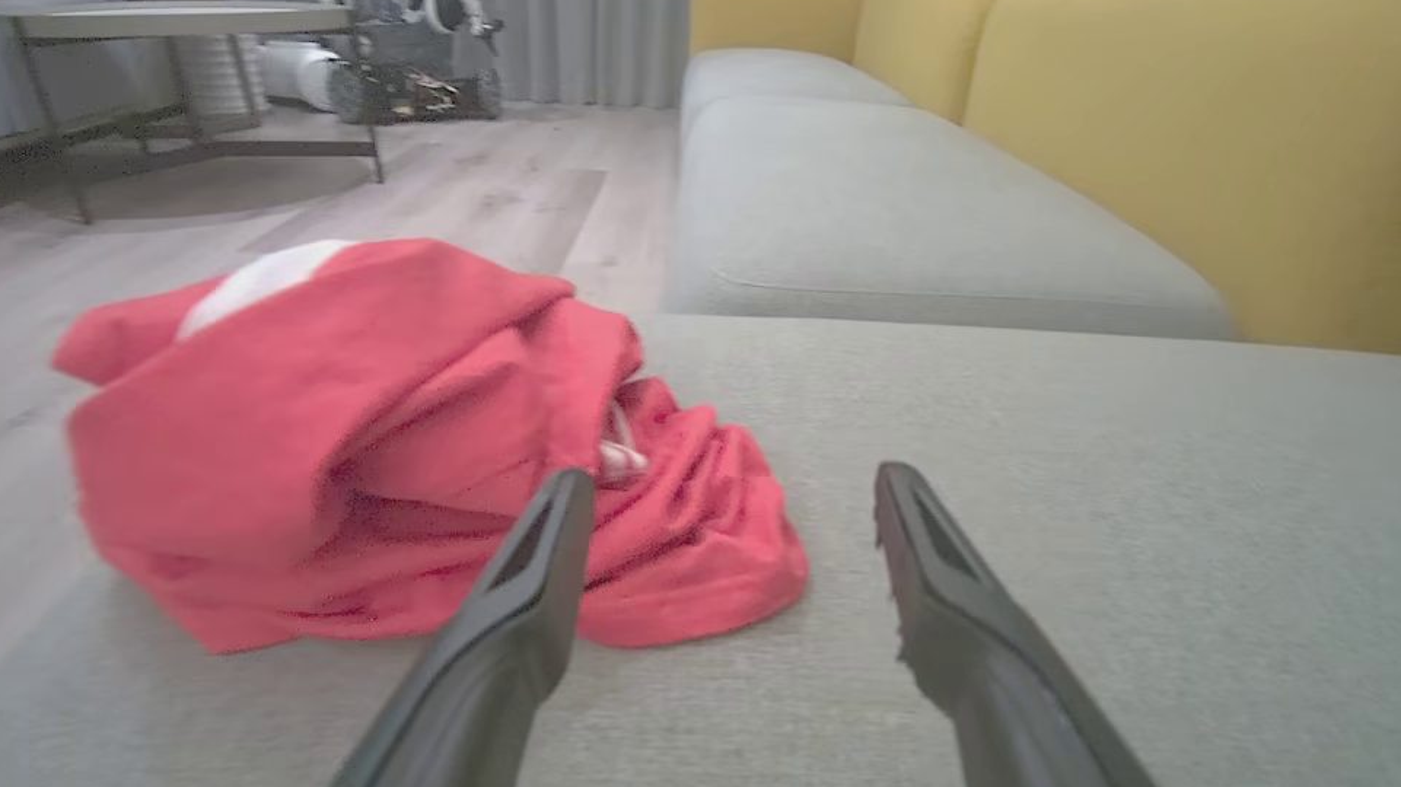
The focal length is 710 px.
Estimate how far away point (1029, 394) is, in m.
0.395
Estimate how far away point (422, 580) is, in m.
0.231
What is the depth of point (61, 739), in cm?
21.3
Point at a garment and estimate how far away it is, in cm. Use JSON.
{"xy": [381, 440], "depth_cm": 20.4}
